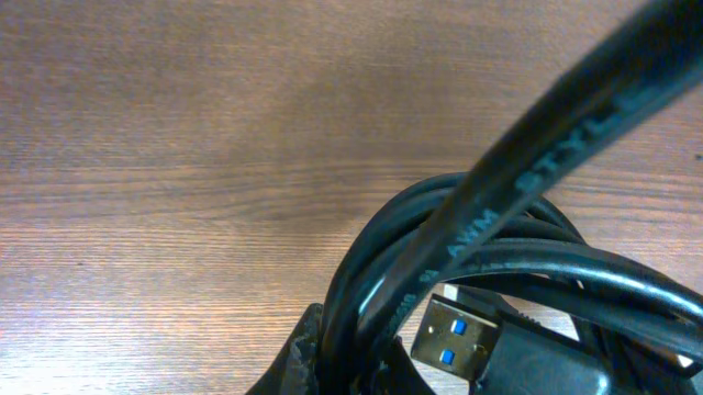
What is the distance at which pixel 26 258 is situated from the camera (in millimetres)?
219

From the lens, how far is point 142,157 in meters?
0.23

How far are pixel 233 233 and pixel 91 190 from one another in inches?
3.67

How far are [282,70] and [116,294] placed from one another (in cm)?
18.0

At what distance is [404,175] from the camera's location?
24.6 cm

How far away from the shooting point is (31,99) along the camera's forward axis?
225mm

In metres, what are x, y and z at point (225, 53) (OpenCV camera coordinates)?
(-0.086, -0.098, 0.240)

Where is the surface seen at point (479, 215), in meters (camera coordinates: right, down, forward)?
(0.018, 0.002, 0.051)

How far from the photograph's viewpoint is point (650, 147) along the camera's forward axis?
267mm

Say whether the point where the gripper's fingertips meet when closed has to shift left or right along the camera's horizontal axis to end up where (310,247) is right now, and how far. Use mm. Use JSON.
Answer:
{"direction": "left", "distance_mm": 27}

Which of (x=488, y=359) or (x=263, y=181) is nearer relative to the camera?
(x=488, y=359)

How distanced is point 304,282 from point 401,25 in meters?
0.19

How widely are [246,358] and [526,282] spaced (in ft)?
0.65

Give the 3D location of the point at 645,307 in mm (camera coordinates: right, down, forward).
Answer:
(71, 27, 86)

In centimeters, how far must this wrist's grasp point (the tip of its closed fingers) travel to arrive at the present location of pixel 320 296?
14.4

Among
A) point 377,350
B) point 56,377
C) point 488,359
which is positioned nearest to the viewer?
point 377,350

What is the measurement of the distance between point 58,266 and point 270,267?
0.13 m

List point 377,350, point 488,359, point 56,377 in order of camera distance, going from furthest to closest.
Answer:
1. point 56,377
2. point 488,359
3. point 377,350

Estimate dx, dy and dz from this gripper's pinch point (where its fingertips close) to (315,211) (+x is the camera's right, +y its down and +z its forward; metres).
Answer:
(-0.024, -0.025, 0.143)

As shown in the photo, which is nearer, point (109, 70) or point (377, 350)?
point (377, 350)

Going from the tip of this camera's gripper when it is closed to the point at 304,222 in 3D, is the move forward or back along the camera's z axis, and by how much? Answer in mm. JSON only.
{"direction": "forward", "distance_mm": 142}

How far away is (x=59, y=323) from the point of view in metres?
0.22

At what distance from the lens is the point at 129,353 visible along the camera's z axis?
0.22 meters

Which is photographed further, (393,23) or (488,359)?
(393,23)

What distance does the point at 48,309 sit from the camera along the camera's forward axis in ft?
0.71

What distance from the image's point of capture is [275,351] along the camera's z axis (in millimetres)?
230

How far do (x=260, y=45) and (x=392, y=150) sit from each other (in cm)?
11.5
